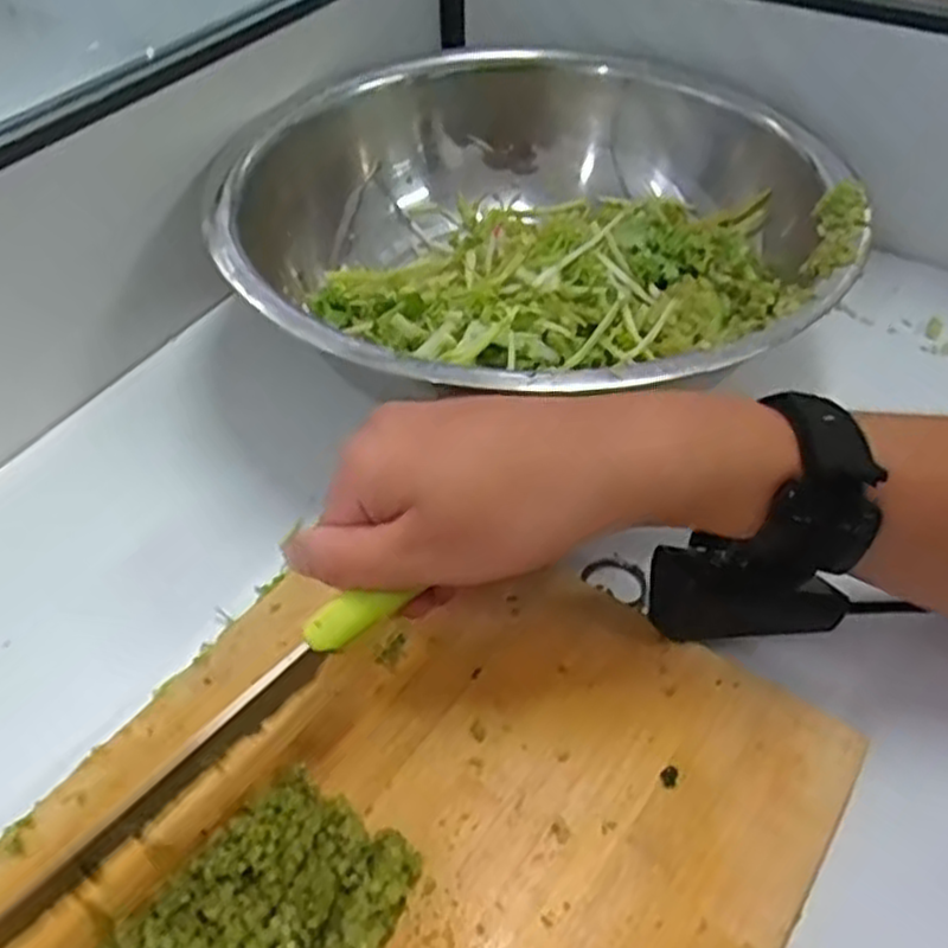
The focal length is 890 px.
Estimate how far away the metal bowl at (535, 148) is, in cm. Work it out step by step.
Edges: (206, 249), (869, 228)
Physical size ≈ 33.9 cm
Apparent size = sqrt((869 - 206)^2 + (249 - 228)^2) = 663 px
Depth = focal length * physical size / apparent size = 890 * 33.9 / 663 = 45.5 cm
